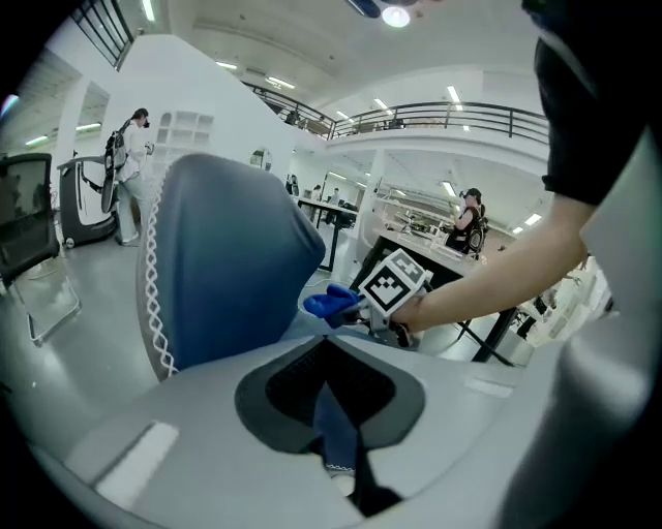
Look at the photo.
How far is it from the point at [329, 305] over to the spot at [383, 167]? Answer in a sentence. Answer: A straight line from the point at [329, 305] to the spot at [383, 167] would be 3.91 m long.
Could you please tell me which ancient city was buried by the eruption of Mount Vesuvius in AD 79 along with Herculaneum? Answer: Pompeii
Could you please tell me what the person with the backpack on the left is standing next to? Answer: A large grey and black case
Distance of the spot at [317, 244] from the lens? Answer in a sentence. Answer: Seen from the camera, the spot at [317, 244] lies at a depth of 0.46 m.
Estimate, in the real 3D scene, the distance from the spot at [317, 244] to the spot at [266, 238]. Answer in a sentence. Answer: The estimated distance from the spot at [266, 238] to the spot at [317, 244] is 0.20 m.
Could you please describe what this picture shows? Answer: A wide-angle view of a bright, white-walled indoor space with an upper railing, showing a large blue padded object with white lacing on its edge, an arm reaching in with a patterned cube near the hand, and people in the background.
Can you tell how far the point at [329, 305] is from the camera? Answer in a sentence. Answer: The picture puts the point at [329, 305] at a depth of 0.30 m.
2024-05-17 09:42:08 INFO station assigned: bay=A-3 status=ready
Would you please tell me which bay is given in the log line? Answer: The bay given is A-3.
